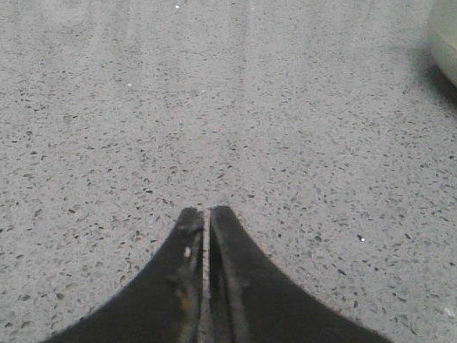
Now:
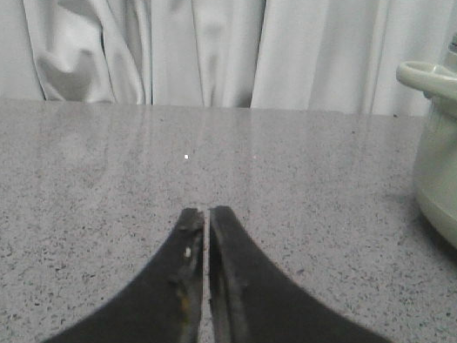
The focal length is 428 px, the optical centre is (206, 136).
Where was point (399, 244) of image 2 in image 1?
[403, 92]
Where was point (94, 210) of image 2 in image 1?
[76, 55]
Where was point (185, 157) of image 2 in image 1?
[176, 7]
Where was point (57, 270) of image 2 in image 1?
[37, 110]
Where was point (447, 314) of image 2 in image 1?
[450, 156]
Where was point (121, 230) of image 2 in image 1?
[106, 75]
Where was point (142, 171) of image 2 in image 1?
[128, 20]
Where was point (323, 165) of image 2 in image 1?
[327, 18]
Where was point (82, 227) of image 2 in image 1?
[63, 71]
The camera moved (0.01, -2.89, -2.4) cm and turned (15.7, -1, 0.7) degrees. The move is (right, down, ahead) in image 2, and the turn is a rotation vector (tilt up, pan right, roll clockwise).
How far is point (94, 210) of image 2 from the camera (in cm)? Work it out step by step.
Match in image 1: (76, 55)
Lens distortion: small
With the camera's turn undone = (76, 55) rotated by (-15.7, 1, -0.7) degrees = (86, 175)
Shift in y = 175 - 210 = -35 px
Pixels from centre = 175 - 136 = 39 px
Depth = (focal length × move down - pixels from centre × move ahead) / shift = (428 × (-2.89) - 39 × (-2.4)) / (-35) = (-1236.92 - (-93.6)) / (-35) = -1143.32 / (-35) = 32.7 cm
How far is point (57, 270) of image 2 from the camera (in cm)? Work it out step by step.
Match in image 1: (37, 110)
Lens distortion: small
With the camera's turn undone = (37, 110) rotated by (-15.7, 1, -0.7) degrees = (42, 231)
Shift in y = 231 - 270 = -39 px
Pixels from centre = 231 - 136 = 95 px
Depth = (focal length × move down - pixels from centre × move ahead) / shift = (428 × (-2.89) - 95 × (-2.4)) / (-39) = (-1236.92 - (-228)) / (-39) = -1008.92 / (-39) = 25.9 cm
